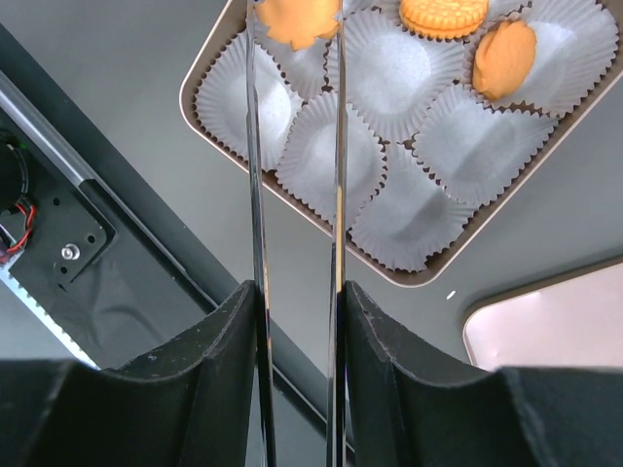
Query: Estimate the straight-line distance from the gripper tips to the flower-shaped orange cookie @ <295, 21>. Use a full sentence.
Result: The gap from the gripper tips to the flower-shaped orange cookie @ <295, 21> is around 13.9 cm.
